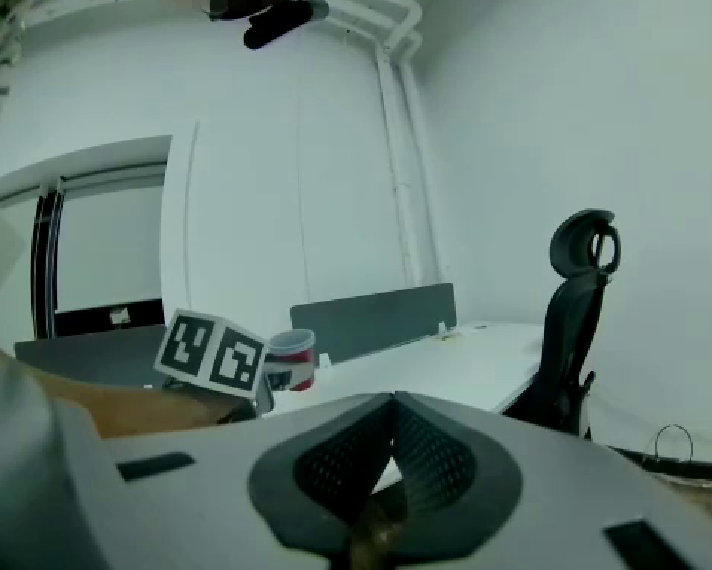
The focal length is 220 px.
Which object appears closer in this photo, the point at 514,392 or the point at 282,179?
the point at 514,392

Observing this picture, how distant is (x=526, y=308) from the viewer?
0.884 m

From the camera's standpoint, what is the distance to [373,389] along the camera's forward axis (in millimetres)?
592

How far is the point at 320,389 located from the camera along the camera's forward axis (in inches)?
25.41

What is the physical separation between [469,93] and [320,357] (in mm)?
1608

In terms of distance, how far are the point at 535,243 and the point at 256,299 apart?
1222mm

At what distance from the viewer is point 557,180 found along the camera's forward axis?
26.86 inches

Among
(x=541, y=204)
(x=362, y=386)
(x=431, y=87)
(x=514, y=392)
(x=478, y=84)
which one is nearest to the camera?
(x=514, y=392)

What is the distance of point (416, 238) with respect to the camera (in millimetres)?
1086

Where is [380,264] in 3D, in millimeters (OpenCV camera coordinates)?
(118, -103, 1094)

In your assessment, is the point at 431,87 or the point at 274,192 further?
the point at 431,87

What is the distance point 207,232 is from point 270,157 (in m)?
0.425

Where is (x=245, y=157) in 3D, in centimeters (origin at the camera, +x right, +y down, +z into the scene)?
(-49.6, -54.6, 87.9)

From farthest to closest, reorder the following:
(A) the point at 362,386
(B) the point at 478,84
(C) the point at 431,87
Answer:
(C) the point at 431,87 > (B) the point at 478,84 > (A) the point at 362,386

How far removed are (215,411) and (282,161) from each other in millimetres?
1034

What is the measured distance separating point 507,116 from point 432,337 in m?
1.198

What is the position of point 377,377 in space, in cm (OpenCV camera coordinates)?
(6.2, 28.9, 67.5)

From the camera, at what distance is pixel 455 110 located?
107.9 centimetres

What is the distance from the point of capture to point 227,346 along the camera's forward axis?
198 mm

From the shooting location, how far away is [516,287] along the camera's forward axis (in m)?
0.922

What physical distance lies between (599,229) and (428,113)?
1382 millimetres

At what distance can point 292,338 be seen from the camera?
360 millimetres

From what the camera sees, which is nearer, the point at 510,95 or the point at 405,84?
the point at 510,95
